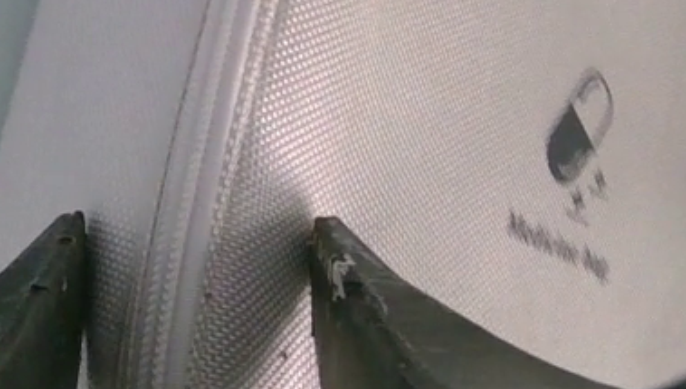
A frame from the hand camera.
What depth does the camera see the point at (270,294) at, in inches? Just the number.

5.2

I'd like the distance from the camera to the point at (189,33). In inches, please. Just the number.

5.1

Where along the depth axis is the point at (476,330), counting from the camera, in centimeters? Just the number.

9.6

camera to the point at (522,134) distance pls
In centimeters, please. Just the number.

20.2

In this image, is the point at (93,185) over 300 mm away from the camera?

No

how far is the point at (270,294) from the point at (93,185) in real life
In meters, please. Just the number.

0.038

